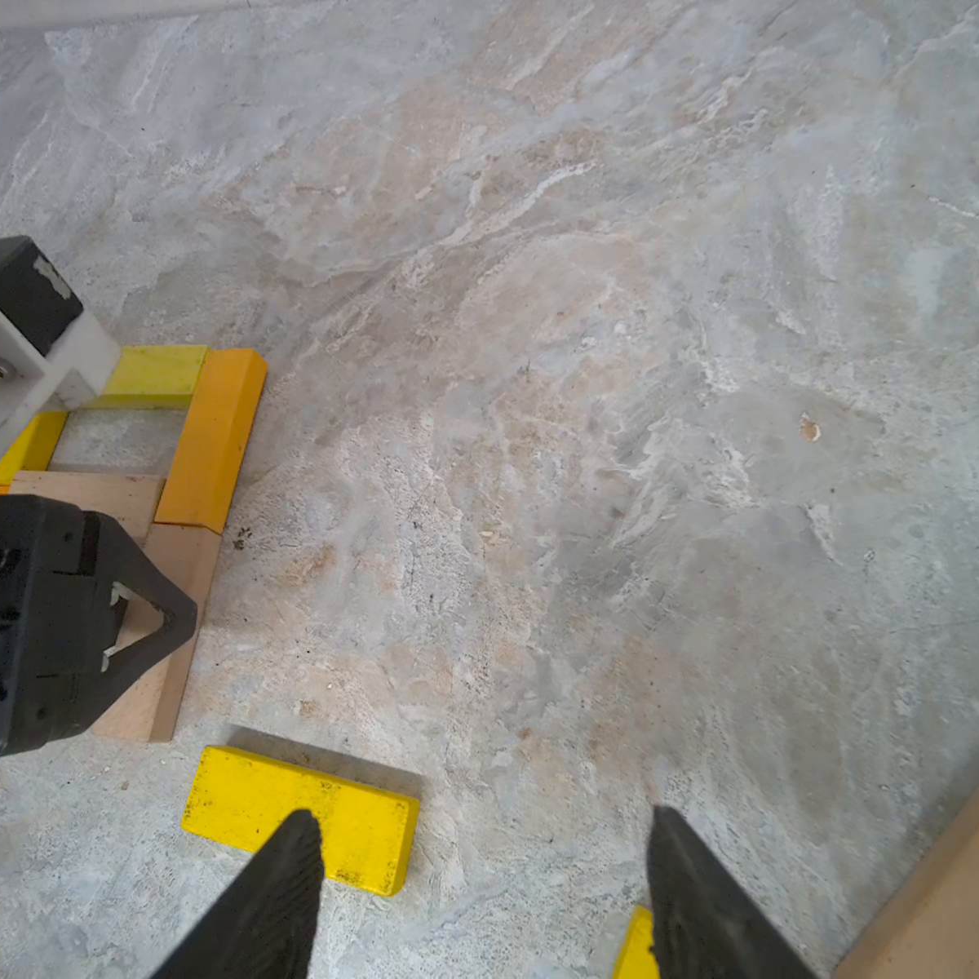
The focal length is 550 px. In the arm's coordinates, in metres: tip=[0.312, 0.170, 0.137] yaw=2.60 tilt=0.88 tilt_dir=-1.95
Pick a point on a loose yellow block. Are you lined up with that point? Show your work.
Loose yellow block: at (263, 794)
Going straight down, the gripper lands at: (542, 798)
Error right in the picture: about -0.109 m
Error up in the picture: about 0.001 m
Picture right, in the arm's axes = (cos(yaw), sin(yaw)) = (cos(2.60), sin(2.60)) = (-0.857, 0.516)
Picture up, in the arm's axes = (-sin(yaw), cos(yaw)) = (-0.516, -0.857)
Move = error right * picture right + error up * picture up = -0.109 * (-0.857, 0.516) + 0.001 * (-0.516, -0.857) = (0.093, -0.057) m
New position = tip + move = (0.312, 0.170) + (0.093, -0.057) = (0.405, 0.113) m
Distance to move = sqrt(0.093^2 + (-0.057)^2) = 0.109 m
Lined up (within 0.02 m)? 0.109 >= 0.02, so no
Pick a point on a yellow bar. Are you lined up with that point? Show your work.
Yellow bar: at (153, 373)
Going straight down, the gripper lands at: (542, 798)
Error right in the picture: about -0.202 m
Error up in the picture: about 0.195 m
Picture right, in the arm's axes = (cos(yaw), sin(yaw)) = (cos(2.60), sin(2.60)) = (-0.857, 0.516)
Picture up, in the arm's axes = (-sin(yaw), cos(yaw)) = (-0.516, -0.857)
Move = error right * picture right + error up * picture up = -0.202 * (-0.857, 0.516) + 0.195 * (-0.516, -0.857) = (0.072, -0.271) m
New position = tip + move = (0.312, 0.170) + (0.072, -0.271) = (0.384, -0.101) m
Distance to move = sqrt(0.072^2 + (-0.271)^2) = 0.280 m
Lined up (within 0.02 m)? 0.280 >= 0.02, so no
